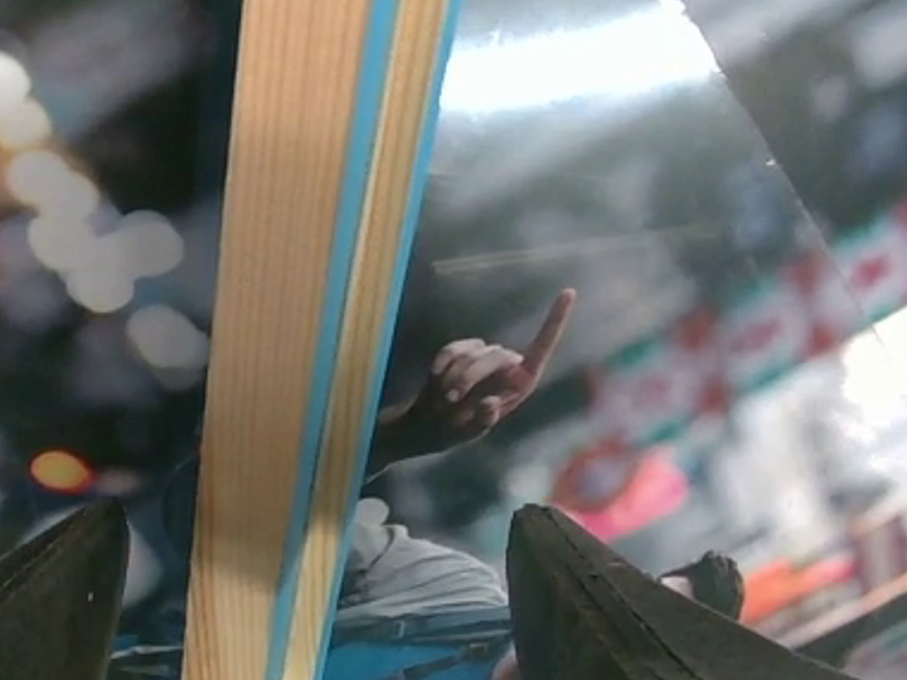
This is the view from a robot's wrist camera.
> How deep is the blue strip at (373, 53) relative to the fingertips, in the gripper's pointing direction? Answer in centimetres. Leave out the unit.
1.8
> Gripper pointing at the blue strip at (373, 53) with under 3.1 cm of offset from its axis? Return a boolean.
False
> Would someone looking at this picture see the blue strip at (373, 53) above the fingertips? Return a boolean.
True
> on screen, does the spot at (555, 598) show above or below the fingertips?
Below
